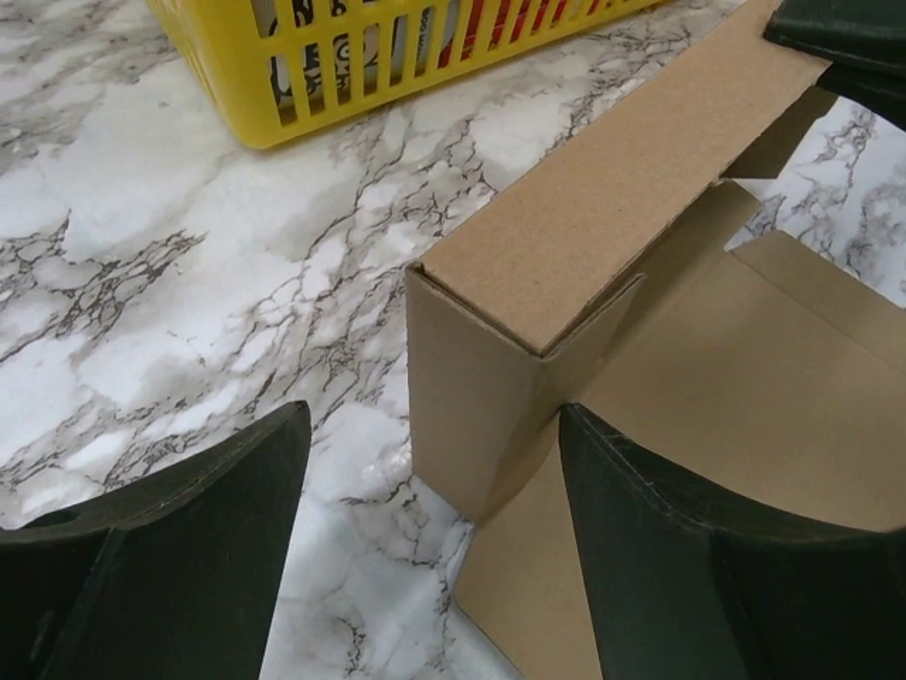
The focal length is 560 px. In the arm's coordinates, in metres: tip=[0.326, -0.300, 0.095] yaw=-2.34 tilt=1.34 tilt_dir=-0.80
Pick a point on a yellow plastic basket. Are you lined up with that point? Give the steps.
Yellow plastic basket: pixel (256, 53)
Going straight down, the gripper lands at: (433, 416)
Offset right in the image ≈ -0.069 m
Offset up in the image ≈ 0.142 m
Image right, in the arm's axes = (cos(yaw), sin(yaw)) = (cos(-2.34), sin(-2.34)) = (-0.696, -0.718)
Image up, in the arm's axes = (-sin(yaw), cos(yaw)) = (0.718, -0.696)
Move = offset right · image right + offset up · image up = -0.069 · (-0.696, -0.718) + 0.142 · (0.718, -0.696) = (0.150, -0.049) m
Goal = tip + move = (0.326, -0.300) + (0.150, -0.049) = (0.476, -0.349) m
Distance to move = √(0.150² + (-0.049)²) = 0.158 m
Lined up (within 0.02 m)? 0.158 ≥ 0.02, so no
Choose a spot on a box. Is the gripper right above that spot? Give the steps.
Box: pixel (750, 364)
Going straight down, the gripper lands at: (433, 416)
Offset right in the image ≈ 0.157 m
Offset up in the image ≈ 0.058 m
Image right, in the arm's axes = (cos(yaw), sin(yaw)) = (cos(-2.34), sin(-2.34)) = (-0.696, -0.718)
Image up, in the arm's axes = (-sin(yaw), cos(yaw)) = (0.718, -0.696)
Move = offset right · image right + offset up · image up = 0.157 · (-0.696, -0.718) + 0.058 · (0.718, -0.696) = (-0.068, -0.153) m
Goal = tip + move = (0.326, -0.300) + (-0.068, -0.153) = (0.258, -0.453) m
Distance to move = √((-0.068)² + (-0.153)²) = 0.167 m
Lined up (within 0.02 m)? 0.167 ≥ 0.02, so no
